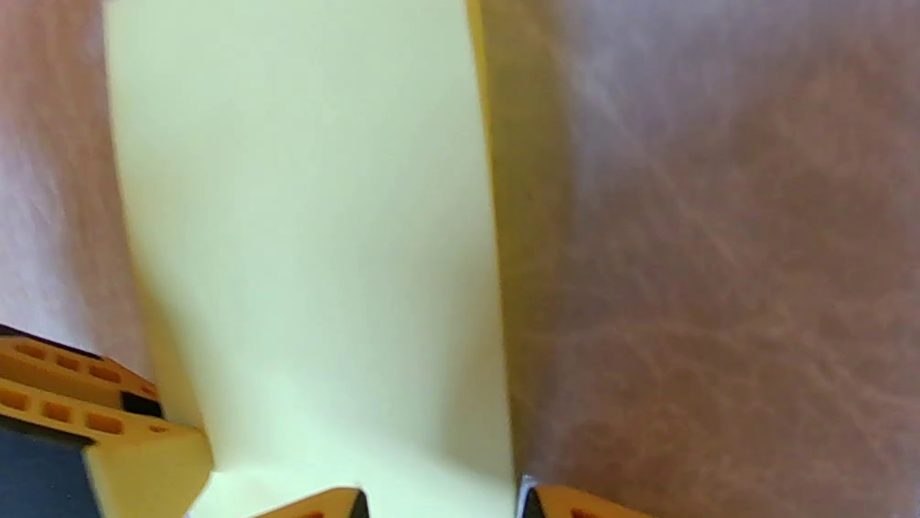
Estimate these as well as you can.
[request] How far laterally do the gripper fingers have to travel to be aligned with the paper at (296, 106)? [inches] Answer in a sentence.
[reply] Lining my fingers up with the paper at (296, 106) takes a sideways move of 1.1in to the left.
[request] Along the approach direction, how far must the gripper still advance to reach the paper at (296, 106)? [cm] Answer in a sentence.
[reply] The paper at (296, 106) lies ahead of the gripper tips, along the gripper axis, by 4.6cm.
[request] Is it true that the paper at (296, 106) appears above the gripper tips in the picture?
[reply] Yes.
